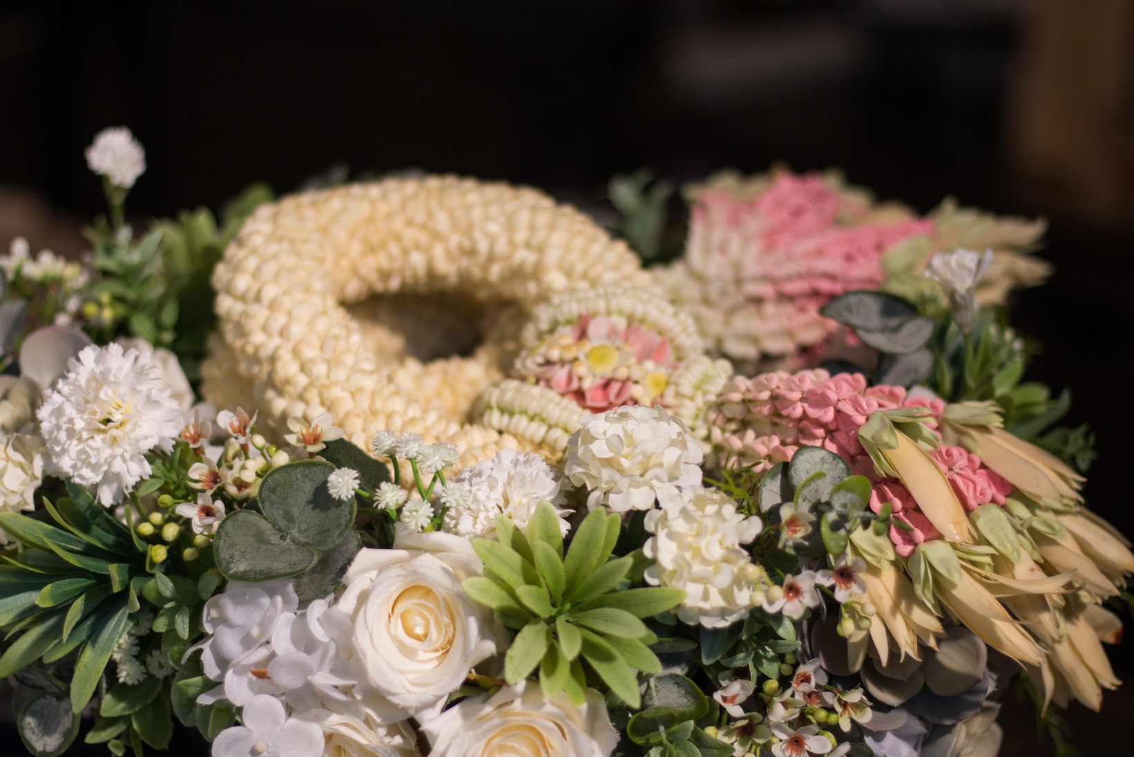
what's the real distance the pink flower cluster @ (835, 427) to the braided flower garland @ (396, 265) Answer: 19.3 centimeters
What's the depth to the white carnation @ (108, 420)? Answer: 34.6 centimeters
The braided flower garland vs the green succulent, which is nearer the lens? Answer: The green succulent
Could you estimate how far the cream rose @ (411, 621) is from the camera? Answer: 32.6 centimeters
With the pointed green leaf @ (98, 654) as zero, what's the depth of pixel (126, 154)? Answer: 7.4 centimeters
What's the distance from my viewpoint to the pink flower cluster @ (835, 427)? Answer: 36.2 centimeters
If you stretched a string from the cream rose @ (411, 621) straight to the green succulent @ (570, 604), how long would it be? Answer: 4.9 centimeters
